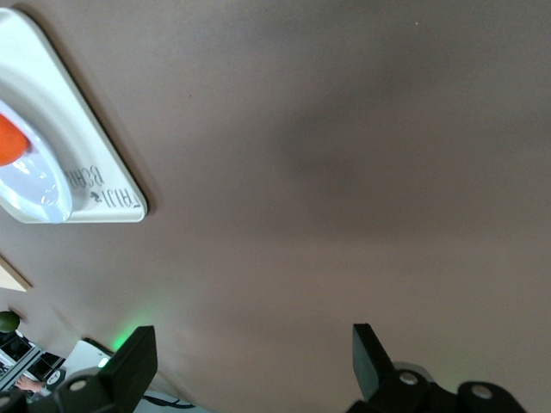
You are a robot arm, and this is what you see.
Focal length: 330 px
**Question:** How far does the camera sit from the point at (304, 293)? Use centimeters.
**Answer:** About 42.3 centimeters

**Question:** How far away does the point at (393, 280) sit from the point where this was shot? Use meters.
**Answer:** About 0.347 meters

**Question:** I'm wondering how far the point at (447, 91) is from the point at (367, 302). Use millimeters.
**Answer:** About 247 millimeters

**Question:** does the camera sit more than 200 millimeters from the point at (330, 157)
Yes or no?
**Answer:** Yes

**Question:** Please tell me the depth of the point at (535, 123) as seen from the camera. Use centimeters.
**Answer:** About 21.3 centimeters

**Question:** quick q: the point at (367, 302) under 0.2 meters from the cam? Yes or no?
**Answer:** No

